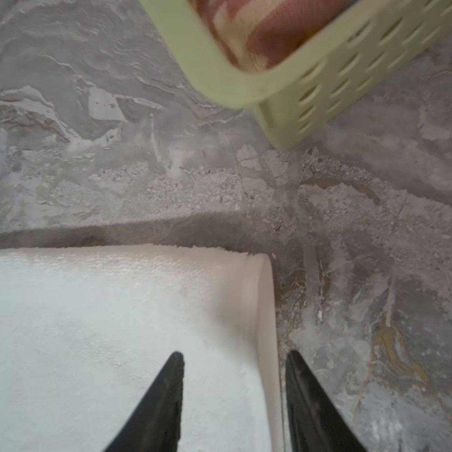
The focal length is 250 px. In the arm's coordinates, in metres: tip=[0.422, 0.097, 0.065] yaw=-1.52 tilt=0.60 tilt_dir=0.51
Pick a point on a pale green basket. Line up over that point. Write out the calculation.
Pale green basket: at (375, 36)
Spot straight below the gripper: (252, 333)
Gap right in the image ≈ 0.048 m
Gap up in the image ≈ 0.100 m
Image right, in the arm's axes = (cos(yaw), sin(yaw)) = (cos(-1.52), sin(-1.52)) = (0.051, -0.999)
Image up, in the arm's axes = (-sin(yaw), cos(yaw)) = (0.999, 0.051)
Move = gap right * image right + gap up * image up = 0.048 * (0.051, -0.999) + 0.100 * (0.999, 0.051) = (0.102, -0.043) m
Goal = tip + move = (0.422, 0.097) + (0.102, -0.043) = (0.524, 0.054) m
Distance to move = sqrt(0.102^2 + (-0.043)^2) = 0.111 m
Lined up before the move (within 0.02 m)? 0.111 >= 0.02, so no
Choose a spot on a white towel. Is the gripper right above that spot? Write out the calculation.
White towel: at (34, 339)
Spot straight below the gripper: (252, 333)
Gap right in the image ≈ -0.162 m
Gap up in the image ≈ -0.022 m
Image right, in the arm's axes = (cos(yaw), sin(yaw)) = (cos(-1.52), sin(-1.52)) = (0.051, -0.999)
Image up, in the arm's axes = (-sin(yaw), cos(yaw)) = (0.999, 0.051)
Move = gap right * image right + gap up * image up = -0.162 * (0.051, -0.999) + (-0.022) * (0.999, 0.051) = (-0.030, 0.161) m
Goal = tip + move = (0.422, 0.097) + (-0.030, 0.161) = (0.392, 0.258) m
Distance to move = sqrt((-0.030)^2 + 0.161^2) = 0.164 m
Lined up (within 0.02 m)? 0.164 >= 0.02, so no
